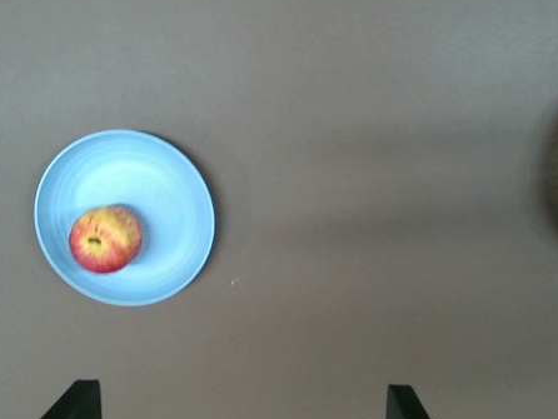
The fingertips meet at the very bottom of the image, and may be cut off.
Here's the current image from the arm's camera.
What lateral and vertical jog brings the TCP onto the line toward the plate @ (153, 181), in m?
0.129 meters to the left / 0.082 meters up.

What lateral and vertical jog brings the TCP onto the line toward the apple, in m?
0.165 meters to the left / 0.025 meters up.

Tell me how much farther the gripper must advance to line up with the plate. (Unit: m)
Approximately 0.393 meters.

